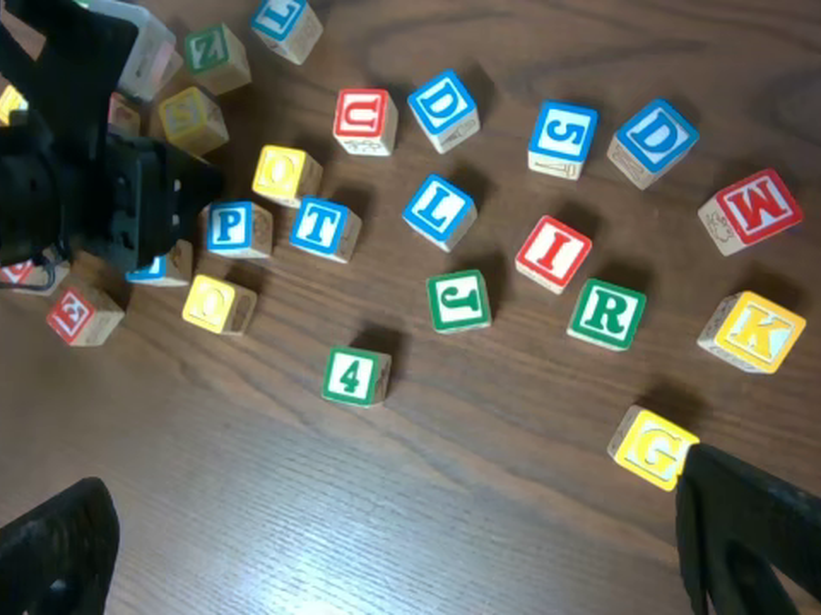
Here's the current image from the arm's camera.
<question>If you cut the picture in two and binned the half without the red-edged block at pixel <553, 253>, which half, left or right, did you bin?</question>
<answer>Left.</answer>
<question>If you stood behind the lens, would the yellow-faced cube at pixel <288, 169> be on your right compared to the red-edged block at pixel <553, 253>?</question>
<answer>No.</answer>
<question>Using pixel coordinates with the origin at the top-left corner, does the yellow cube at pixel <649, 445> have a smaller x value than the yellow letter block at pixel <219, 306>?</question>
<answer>No.</answer>
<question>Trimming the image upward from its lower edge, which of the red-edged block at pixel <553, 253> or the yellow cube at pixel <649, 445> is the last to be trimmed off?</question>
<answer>The red-edged block.</answer>
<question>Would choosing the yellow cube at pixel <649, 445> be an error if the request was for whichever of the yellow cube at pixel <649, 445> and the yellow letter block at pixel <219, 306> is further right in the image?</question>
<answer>No.</answer>
